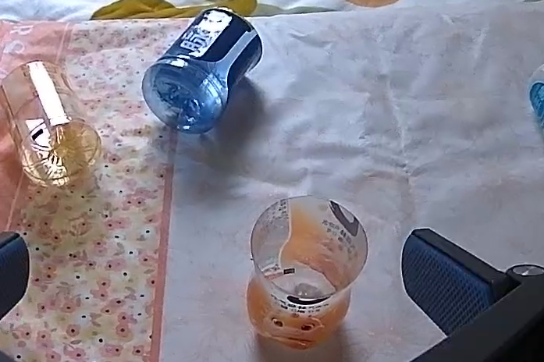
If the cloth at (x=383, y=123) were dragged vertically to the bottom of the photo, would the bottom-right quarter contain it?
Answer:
yes
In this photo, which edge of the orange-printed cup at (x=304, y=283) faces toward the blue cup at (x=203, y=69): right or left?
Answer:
left
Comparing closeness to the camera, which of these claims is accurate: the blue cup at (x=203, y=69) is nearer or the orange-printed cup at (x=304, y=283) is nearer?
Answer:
the orange-printed cup is nearer
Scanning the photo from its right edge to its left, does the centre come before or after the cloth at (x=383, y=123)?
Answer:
after
